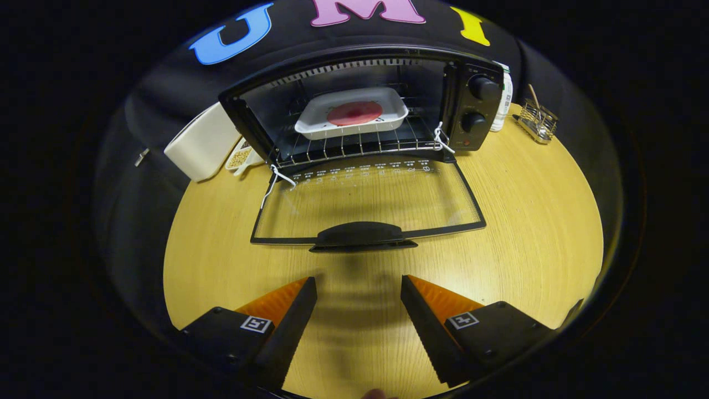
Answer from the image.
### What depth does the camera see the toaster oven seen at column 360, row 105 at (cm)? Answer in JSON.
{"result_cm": 22}

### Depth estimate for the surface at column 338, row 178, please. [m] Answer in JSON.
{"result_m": 0.27}

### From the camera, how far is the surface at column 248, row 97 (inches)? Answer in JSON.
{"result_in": 6}

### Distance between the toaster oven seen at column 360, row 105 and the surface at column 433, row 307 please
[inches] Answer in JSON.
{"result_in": 11}

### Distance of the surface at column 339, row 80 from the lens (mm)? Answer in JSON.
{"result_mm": 285}

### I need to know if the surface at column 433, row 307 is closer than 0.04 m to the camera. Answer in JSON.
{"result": false}

